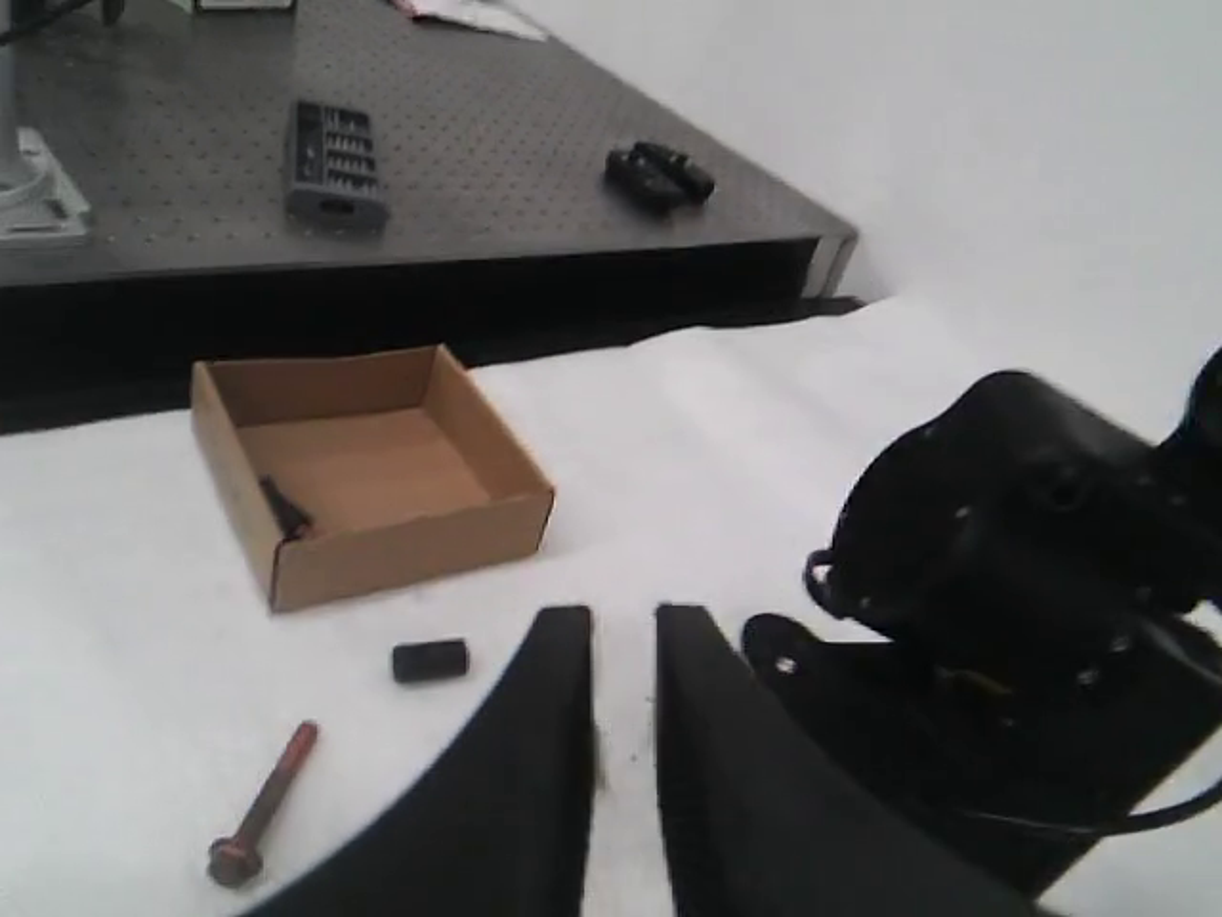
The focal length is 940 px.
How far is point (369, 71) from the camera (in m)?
1.008
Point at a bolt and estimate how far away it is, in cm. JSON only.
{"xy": [260, 831], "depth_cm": 36.0}
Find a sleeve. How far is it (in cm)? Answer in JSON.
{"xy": [430, 661], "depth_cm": 44.0}
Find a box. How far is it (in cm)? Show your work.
Location: (411, 533)
Endpoints: (218, 492), (510, 430)
Apparent span = √((510 - 218)² + (492 - 430)²) = 299 px
Physical span ≈ 15.8 cm
Depth = focal length · physical span / apparent span = 940 · 15.8 / 299 = 49.7 cm
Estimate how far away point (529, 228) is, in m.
0.784
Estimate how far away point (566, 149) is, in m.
0.973
